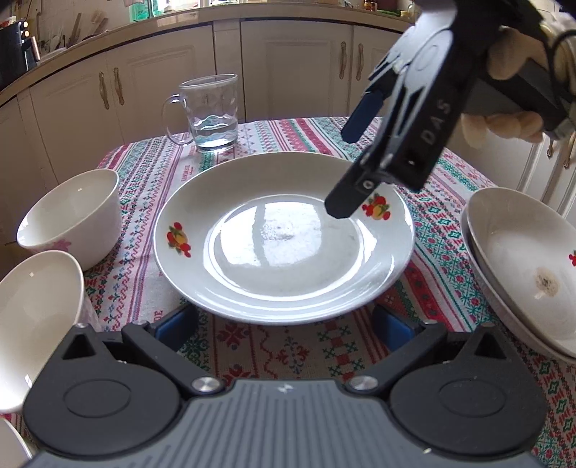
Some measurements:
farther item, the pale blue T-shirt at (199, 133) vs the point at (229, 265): not found
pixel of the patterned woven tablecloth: (151, 173)
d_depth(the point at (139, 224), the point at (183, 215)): 1.2 in
